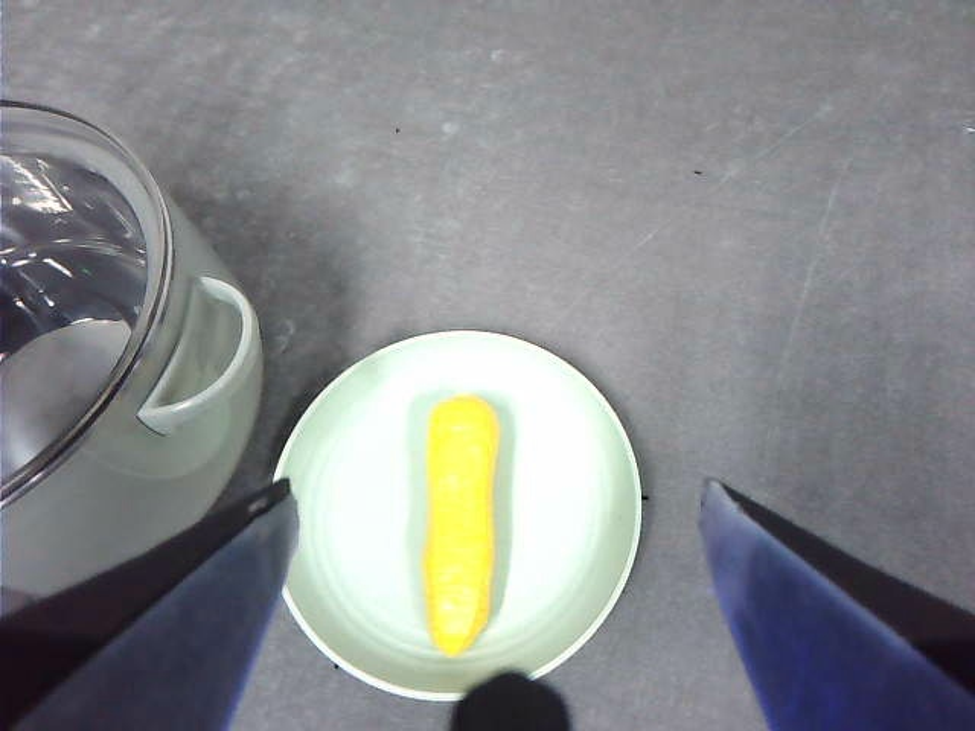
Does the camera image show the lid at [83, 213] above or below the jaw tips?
Above

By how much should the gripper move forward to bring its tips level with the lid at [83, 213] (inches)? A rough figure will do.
11in

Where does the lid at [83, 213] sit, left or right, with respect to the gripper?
Left

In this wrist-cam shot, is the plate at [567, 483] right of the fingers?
Yes

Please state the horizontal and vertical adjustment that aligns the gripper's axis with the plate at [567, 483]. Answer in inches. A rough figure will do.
Right 2in, down 5in

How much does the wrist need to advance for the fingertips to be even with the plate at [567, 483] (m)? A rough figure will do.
0.22m

